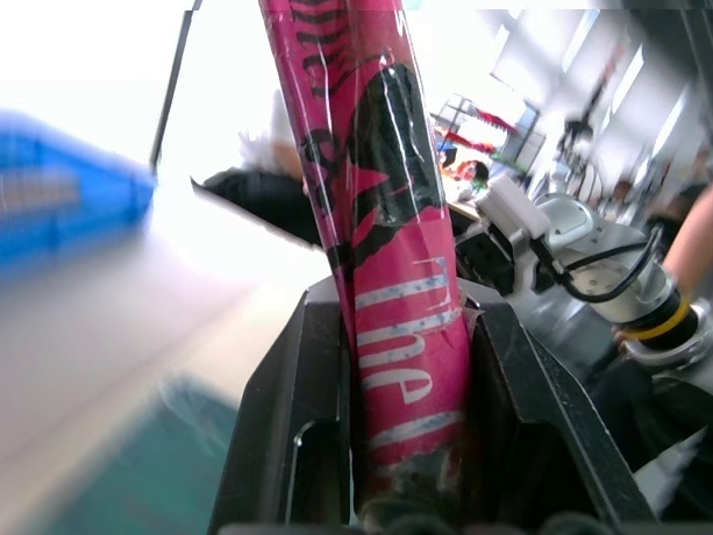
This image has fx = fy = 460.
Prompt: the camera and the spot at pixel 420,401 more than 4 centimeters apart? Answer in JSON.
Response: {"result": true}

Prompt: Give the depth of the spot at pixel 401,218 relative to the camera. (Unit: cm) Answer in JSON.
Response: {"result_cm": 6.5}

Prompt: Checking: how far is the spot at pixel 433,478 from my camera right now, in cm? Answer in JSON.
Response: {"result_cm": 6.3}

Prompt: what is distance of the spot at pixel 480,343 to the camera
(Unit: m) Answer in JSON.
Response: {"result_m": 0.070}

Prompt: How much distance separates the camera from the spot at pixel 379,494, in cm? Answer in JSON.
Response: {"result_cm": 6.4}

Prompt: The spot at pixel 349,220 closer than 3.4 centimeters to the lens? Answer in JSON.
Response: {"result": false}

